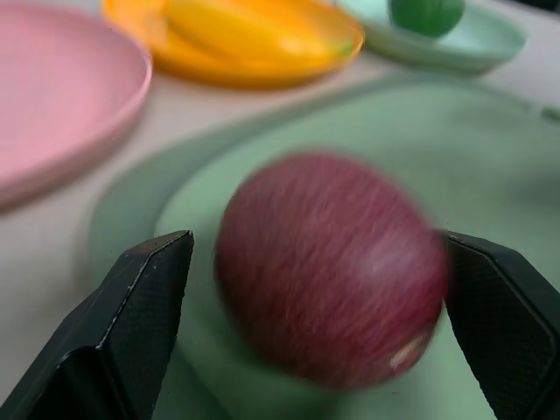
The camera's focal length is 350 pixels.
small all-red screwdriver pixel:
not in the image
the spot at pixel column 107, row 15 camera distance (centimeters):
24.1
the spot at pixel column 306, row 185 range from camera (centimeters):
8.3
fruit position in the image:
column 333, row 263
